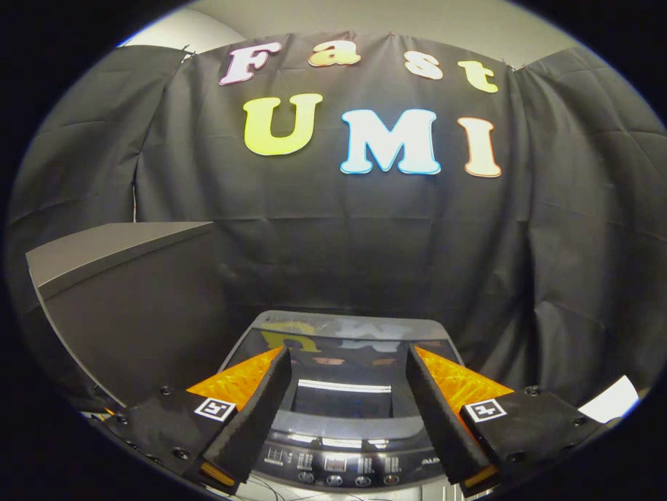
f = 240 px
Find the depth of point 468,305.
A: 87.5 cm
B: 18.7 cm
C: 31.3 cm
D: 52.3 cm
A: 87.5 cm

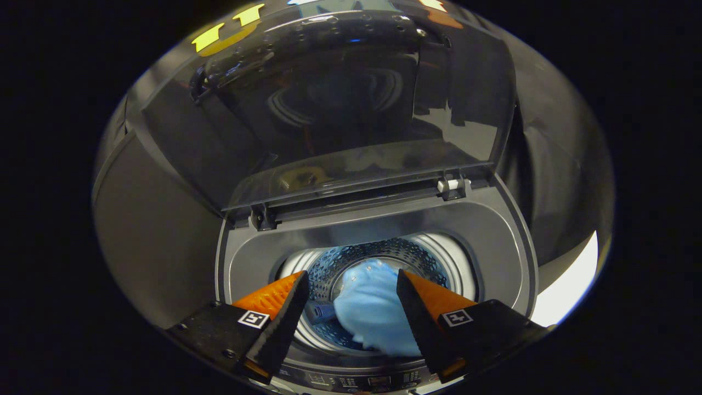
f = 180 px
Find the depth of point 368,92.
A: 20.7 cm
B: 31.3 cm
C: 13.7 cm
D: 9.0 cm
C: 13.7 cm

